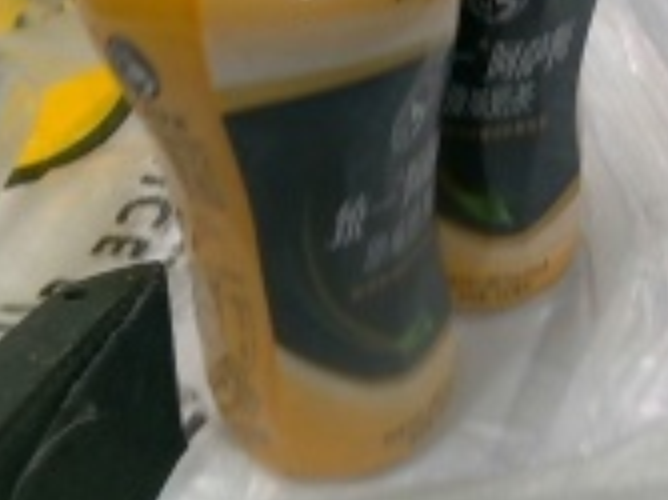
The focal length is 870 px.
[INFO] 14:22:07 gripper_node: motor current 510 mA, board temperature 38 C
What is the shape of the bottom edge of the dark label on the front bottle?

A shallow V or point

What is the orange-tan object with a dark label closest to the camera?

It is a plastic drink bottle.

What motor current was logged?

The logged motor current was 510 mA.

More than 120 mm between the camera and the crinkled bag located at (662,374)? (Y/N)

Y.

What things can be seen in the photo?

Two bottles, clear plastic, a black object, printed white and yellow material

